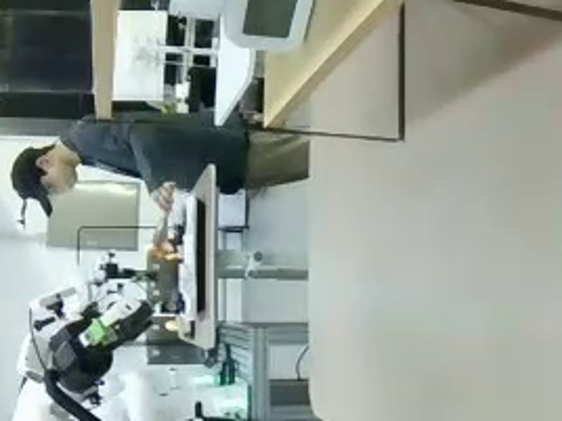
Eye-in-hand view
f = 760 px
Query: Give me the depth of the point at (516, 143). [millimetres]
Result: That's 604 millimetres.
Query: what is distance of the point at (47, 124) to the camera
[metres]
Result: Around 6.21 metres.
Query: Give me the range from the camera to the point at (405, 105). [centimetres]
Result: Approximately 85 centimetres.
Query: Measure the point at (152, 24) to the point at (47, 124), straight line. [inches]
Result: That's roughly 60 inches.
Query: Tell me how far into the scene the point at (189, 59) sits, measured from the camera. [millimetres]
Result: Estimated at 5409 millimetres.
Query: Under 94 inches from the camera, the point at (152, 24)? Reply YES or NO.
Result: NO.
